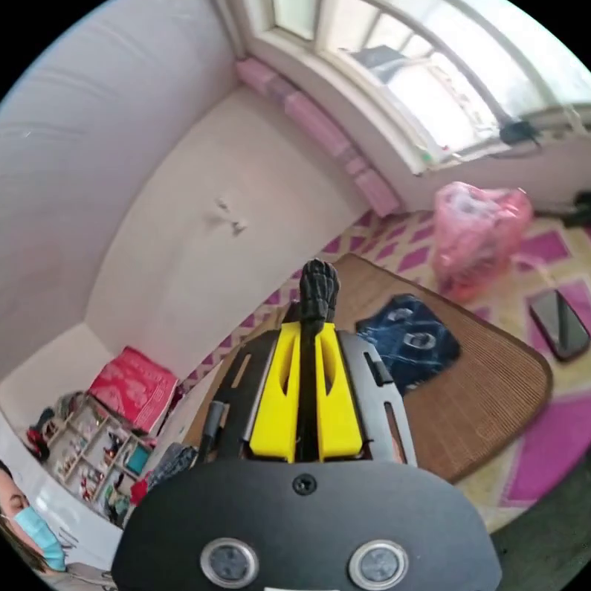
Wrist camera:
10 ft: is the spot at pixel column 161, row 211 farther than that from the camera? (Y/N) N
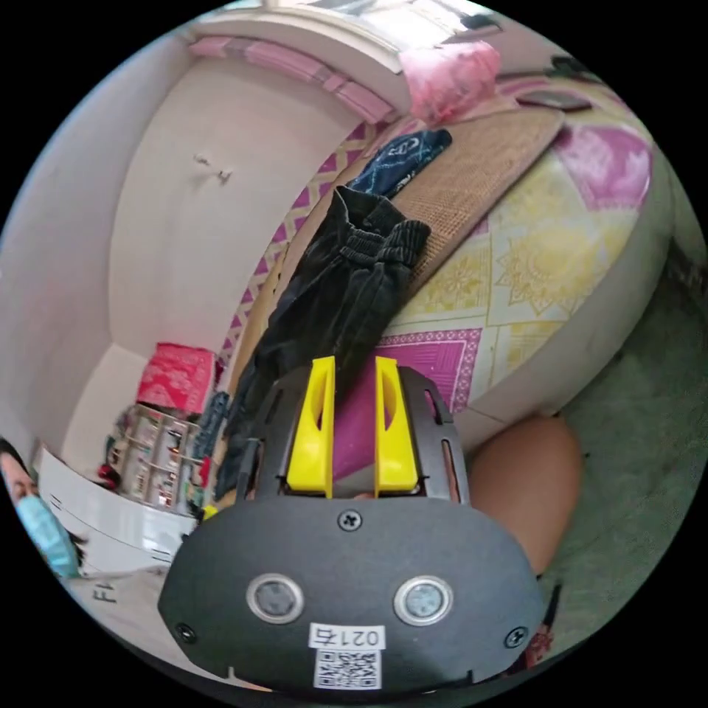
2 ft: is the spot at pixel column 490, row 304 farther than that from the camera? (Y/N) N
